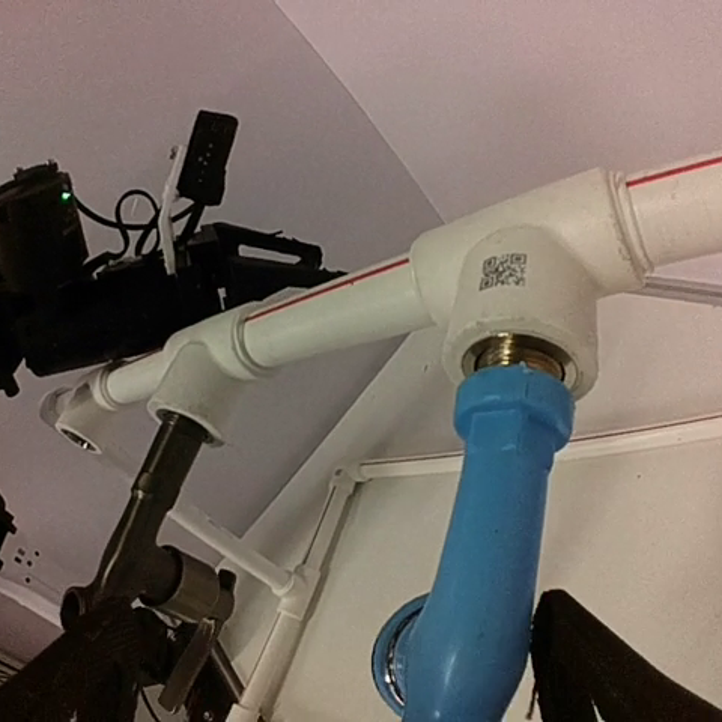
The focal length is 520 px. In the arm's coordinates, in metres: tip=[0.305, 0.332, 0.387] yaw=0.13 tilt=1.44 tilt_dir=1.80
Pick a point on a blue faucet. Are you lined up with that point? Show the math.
Blue faucet: at (498, 557)
Where the gripper would land, going straight down: below the image
Error right in the image ≈ 0.031 m
Error up in the image ≈ 0.006 m
Image right, in the arm's axes = (cos(yaw), sin(yaw)) = (cos(0.13), sin(0.13)) = (0.992, 0.130)
Image up, in the arm's axes = (-sin(yaw), cos(yaw)) = (-0.130, 0.992)
Move = error right × image right + error up × image up = 0.031 × (0.992, 0.130) + 0.006 × (-0.130, 0.992) = (0.030, 0.010) m
Target = tip + move = (0.305, 0.332) + (0.030, 0.010) = (0.335, 0.342) m
Length of the move = √(0.030² + 0.010²) = 0.032 m
Lined up (within 0.02 m)? 0.032 ≥ 0.02, so no
